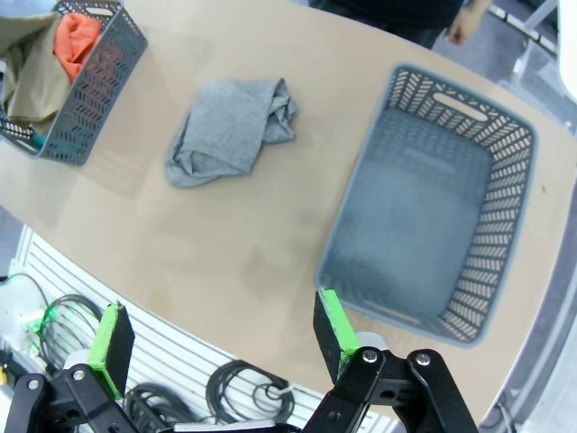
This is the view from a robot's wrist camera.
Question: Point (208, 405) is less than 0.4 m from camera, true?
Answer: Nope

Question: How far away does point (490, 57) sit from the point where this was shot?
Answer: 1.290 m

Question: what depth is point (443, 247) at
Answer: 0.453 m

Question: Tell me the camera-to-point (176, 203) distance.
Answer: 0.504 m

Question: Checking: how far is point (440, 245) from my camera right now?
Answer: 0.453 m

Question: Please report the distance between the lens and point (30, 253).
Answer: 0.692 m

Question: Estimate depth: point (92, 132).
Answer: 0.509 m

